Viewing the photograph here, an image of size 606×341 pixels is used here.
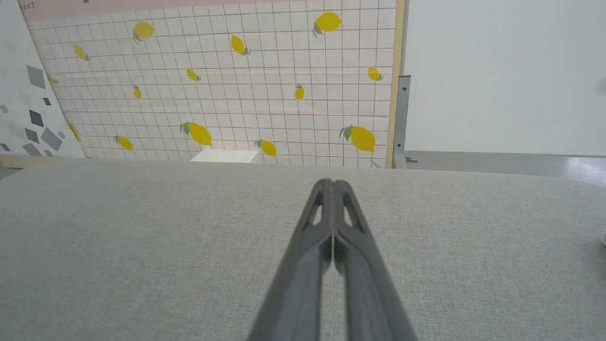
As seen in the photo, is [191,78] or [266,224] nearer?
[266,224]

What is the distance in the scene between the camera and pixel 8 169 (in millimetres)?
1415

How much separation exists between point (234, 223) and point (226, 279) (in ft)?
0.268

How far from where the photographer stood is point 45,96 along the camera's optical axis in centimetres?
115.5

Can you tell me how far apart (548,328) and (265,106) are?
88.6 centimetres

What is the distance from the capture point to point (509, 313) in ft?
0.728

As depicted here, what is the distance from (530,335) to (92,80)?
134.9 cm

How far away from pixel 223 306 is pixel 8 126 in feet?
5.329

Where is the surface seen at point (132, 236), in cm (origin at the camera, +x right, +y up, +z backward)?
(-19.5, -7.6, -34.7)

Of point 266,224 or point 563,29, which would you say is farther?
point 563,29

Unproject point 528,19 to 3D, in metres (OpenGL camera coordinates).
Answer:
(0.689, 0.463, -0.816)

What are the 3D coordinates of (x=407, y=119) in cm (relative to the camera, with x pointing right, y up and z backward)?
(38.8, 18.7, -105.5)

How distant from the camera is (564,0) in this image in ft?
2.526

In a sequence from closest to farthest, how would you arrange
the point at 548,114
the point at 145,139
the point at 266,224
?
the point at 266,224
the point at 548,114
the point at 145,139

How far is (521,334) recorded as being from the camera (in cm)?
20.7

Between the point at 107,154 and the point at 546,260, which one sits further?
the point at 107,154

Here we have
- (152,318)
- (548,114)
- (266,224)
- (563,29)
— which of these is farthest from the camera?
(548,114)

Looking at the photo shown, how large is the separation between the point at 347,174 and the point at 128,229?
0.970 ft

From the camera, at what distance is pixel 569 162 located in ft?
3.256

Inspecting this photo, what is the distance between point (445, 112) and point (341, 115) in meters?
0.399

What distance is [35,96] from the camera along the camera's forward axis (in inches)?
45.86

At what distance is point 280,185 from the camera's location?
0.423 metres

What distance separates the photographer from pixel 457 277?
25.6 centimetres
